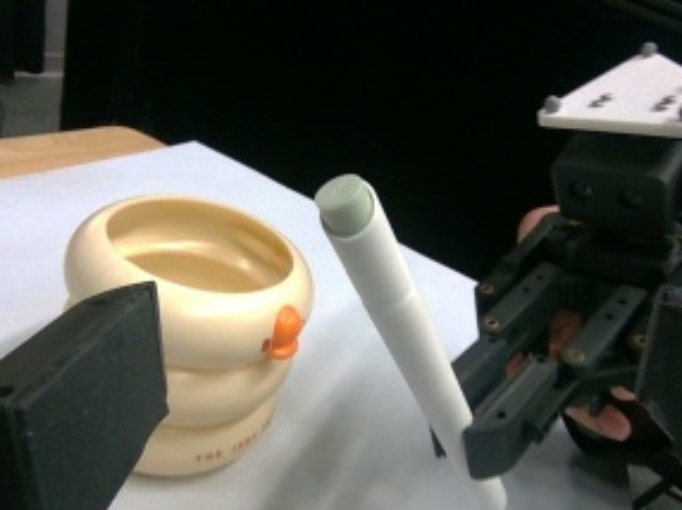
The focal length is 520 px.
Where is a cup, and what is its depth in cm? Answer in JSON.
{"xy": [191, 296], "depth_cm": 18.8}
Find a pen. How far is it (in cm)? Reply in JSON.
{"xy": [401, 346], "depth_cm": 12.6}
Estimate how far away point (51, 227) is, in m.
0.360
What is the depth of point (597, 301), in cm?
20.4
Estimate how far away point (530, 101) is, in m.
1.030
